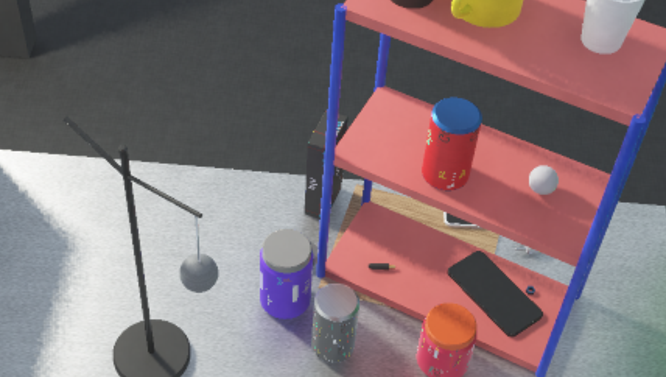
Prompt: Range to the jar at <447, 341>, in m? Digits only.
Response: 1.56

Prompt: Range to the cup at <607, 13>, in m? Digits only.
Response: 1.23

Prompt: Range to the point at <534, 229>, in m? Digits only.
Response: 1.46

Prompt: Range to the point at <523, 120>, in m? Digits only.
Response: 2.90

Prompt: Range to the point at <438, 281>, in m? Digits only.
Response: 1.73

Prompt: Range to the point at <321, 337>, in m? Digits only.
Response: 1.60

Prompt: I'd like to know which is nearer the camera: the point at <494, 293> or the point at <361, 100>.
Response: point at <494, 293>

